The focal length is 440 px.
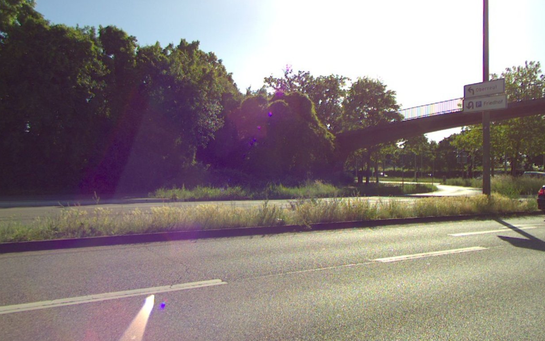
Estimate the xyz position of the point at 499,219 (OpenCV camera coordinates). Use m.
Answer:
(7.11, 1.49, 14.51)

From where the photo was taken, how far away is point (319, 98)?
58.2 m

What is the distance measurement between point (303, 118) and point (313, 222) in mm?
26176

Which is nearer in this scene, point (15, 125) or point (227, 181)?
point (15, 125)

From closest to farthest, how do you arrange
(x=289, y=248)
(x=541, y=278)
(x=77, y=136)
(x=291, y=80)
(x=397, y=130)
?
1. (x=541, y=278)
2. (x=289, y=248)
3. (x=77, y=136)
4. (x=397, y=130)
5. (x=291, y=80)

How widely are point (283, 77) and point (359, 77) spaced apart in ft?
54.6

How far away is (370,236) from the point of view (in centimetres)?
1054

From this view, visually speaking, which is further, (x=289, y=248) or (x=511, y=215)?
(x=511, y=215)

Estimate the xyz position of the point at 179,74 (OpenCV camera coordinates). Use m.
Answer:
(-6.82, -6.71, 31.50)

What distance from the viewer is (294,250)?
8531mm

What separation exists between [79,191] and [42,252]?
795 inches

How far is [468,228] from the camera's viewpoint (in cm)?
1227

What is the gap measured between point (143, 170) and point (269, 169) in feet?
35.6

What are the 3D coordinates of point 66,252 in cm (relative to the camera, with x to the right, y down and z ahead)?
(-374, 142, 770)

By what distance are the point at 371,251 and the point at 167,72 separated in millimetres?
24815

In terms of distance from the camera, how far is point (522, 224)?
13.3 metres

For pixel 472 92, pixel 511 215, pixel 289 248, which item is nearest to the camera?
pixel 289 248

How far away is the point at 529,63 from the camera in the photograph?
1562 inches

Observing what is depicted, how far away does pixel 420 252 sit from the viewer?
8.61 m

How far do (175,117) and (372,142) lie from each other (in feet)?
69.5

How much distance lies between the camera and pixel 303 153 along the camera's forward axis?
35981 millimetres

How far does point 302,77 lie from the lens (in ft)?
198

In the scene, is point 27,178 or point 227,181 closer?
point 27,178
